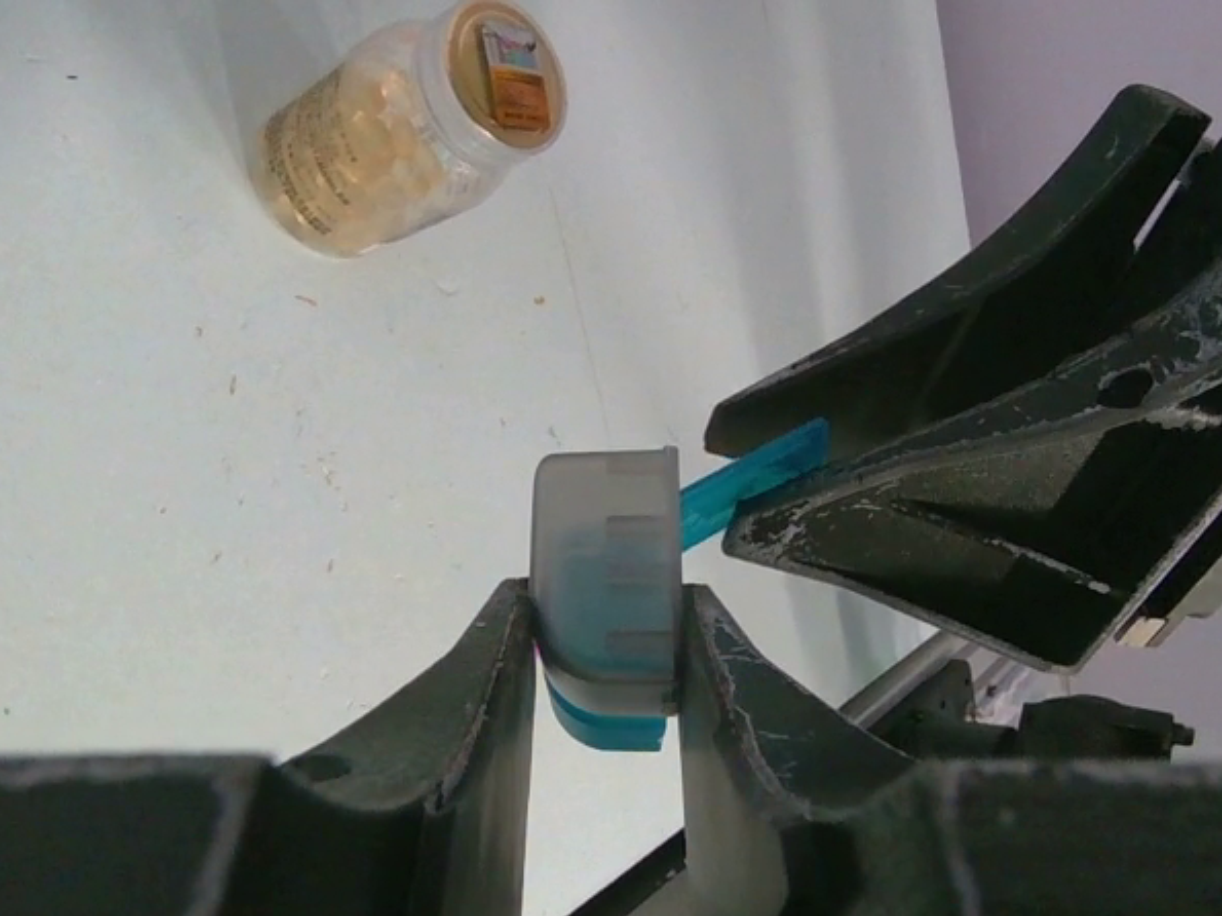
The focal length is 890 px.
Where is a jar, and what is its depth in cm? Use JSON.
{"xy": [397, 142], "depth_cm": 22.6}
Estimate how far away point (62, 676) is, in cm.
22.4
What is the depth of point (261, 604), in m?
0.263
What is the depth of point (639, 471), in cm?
13.8
